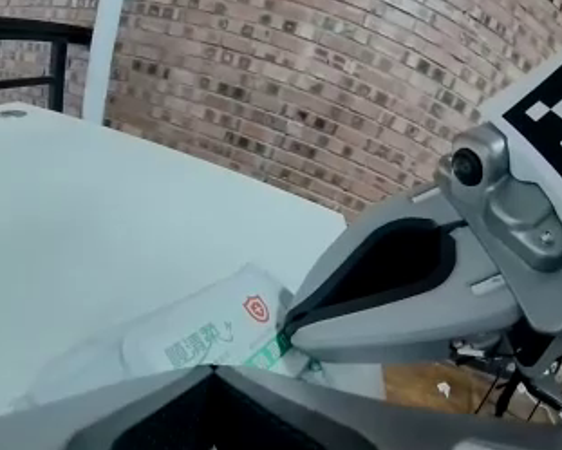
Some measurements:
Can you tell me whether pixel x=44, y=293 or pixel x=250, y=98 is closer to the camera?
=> pixel x=44, y=293
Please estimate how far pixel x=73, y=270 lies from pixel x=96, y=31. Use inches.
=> 43.8
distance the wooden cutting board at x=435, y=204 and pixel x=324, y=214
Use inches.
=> Not in view
